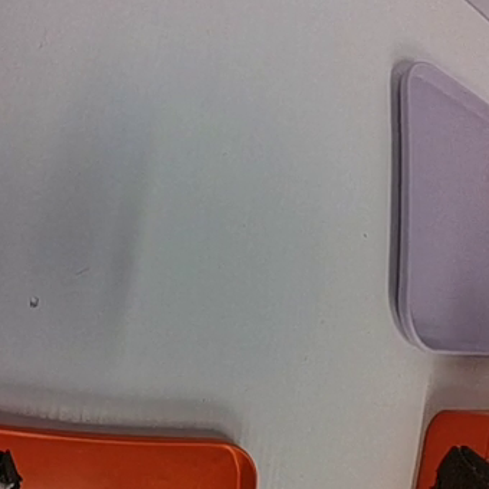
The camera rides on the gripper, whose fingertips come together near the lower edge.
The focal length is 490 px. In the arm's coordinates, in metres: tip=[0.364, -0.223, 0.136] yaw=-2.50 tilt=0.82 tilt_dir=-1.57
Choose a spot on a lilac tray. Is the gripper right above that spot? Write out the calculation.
Lilac tray: pixel (472, 286)
Going straight down, the gripper lands at: (69, 399)
Error right in the picture ≈ 0.298 m
Error up in the picture ≈ 0.060 m
Picture right, in the arm's axes = (cos(yaw), sin(yaw)) = (cos(-2.50), sin(-2.50)) = (-0.801, -0.598)
Picture up, in the arm's axes = (-sin(yaw), cos(yaw)) = (0.598, -0.801)
Move = error right × picture right + error up × picture up = 0.298 × (-0.801, -0.598) + 0.060 × (0.598, -0.801) = (-0.203, -0.226) m
Target = tip + move = (0.364, -0.223) + (-0.203, -0.226) = (0.161, -0.449) m
Distance to move = √((-0.203)² + (-0.226)²) = 0.304 m
Lined up (within 0.02 m)? 0.304 ≥ 0.02, so no
